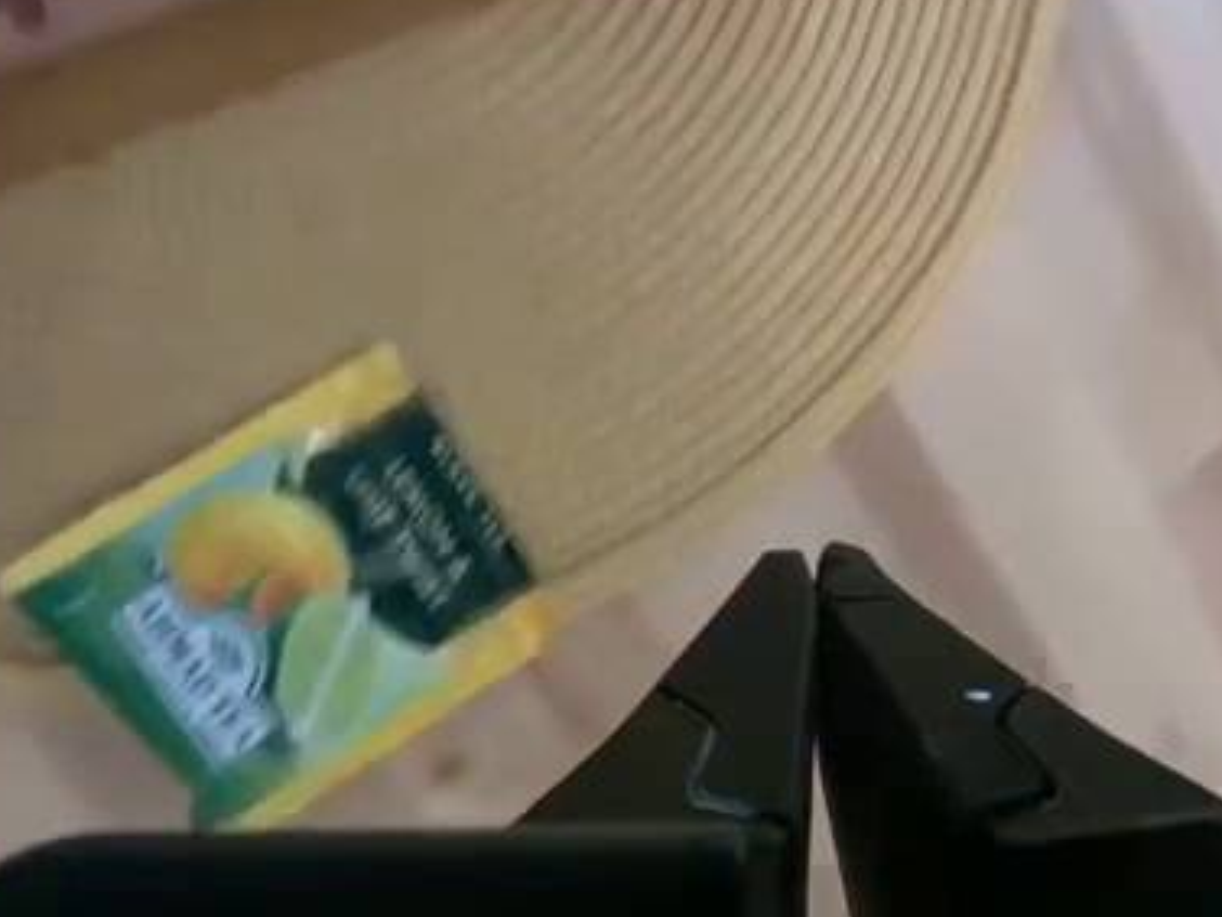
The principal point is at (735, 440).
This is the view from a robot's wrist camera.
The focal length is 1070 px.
Give the green-and-yellow tea sachet's coordinates in the camera frame, in cm, with axes x right, y down, z forward.
Answer:
(-8.5, 3.2, 20.2)
